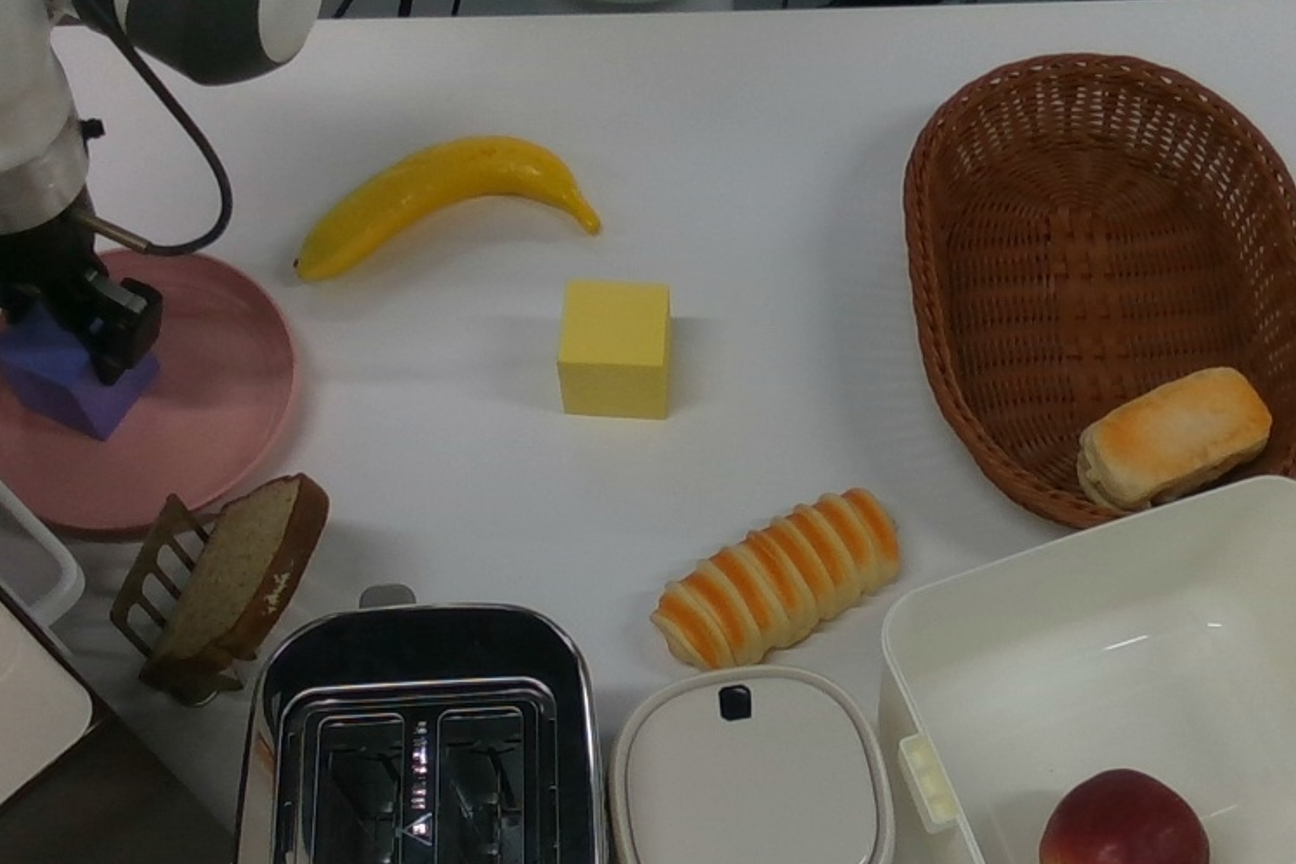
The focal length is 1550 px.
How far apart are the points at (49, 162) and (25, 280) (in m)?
0.093
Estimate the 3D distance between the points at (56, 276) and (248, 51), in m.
0.187
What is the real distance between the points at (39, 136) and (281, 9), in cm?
12.7
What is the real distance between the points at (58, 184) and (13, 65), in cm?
8.5
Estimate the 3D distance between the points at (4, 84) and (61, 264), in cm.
14.6
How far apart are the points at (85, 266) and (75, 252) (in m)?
0.015
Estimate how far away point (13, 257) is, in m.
0.769
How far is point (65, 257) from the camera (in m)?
0.790
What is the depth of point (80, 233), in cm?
79.0
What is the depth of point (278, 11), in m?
0.685
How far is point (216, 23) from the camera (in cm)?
67.4
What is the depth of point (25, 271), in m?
0.782
